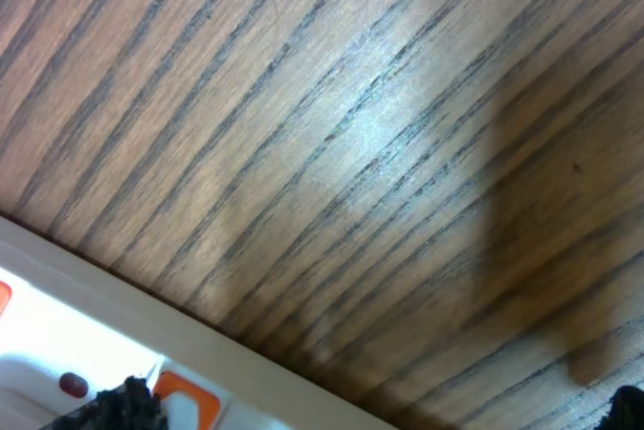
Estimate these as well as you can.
**How far are the pincers' tips from the socket at [23, 339]? Report lengths in centimeters. Leave out the unit.**
8

**Sideways adjustment for the red-marked switch at [182, 403]? Report lengths in centimeters. Leave out the unit. Use signs: + is right.**
-4

